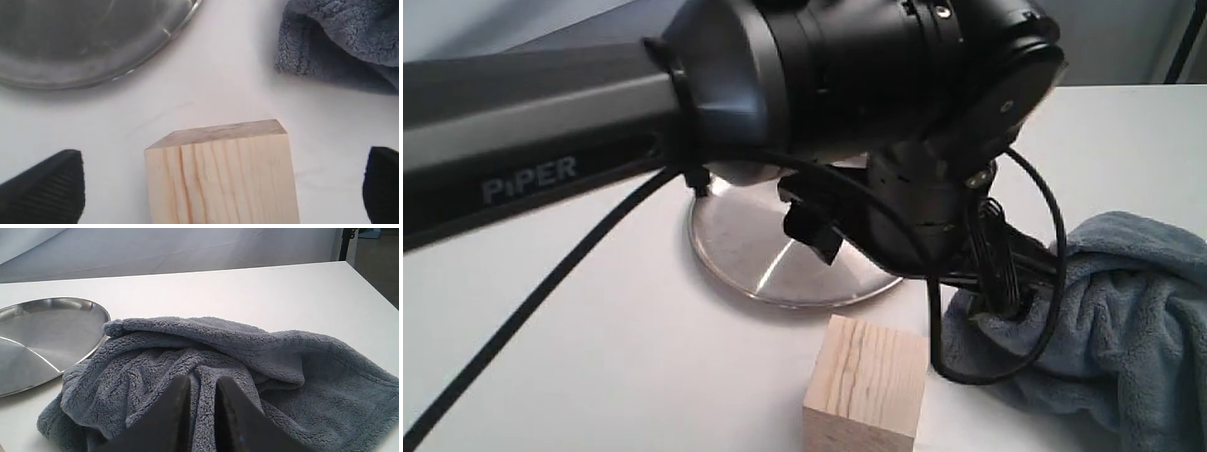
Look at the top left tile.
Question: Where's the towel at pixel (374, 9) relative to you, gripper frame, all three ways? Measure in millimeters.
Answer: Right 81 millimeters, then up 47 millimeters, then forward 96 millimeters.

Question: In the approach direction, what's the distance between the fingertips and the cube at pixel (227, 217)? Measure in millimeters.
Answer: 48 millimeters.

Question: Which way in the onboard image, up or down, gets the tool pointing at the cube at pixel (227, 217)?
Answer: Down.

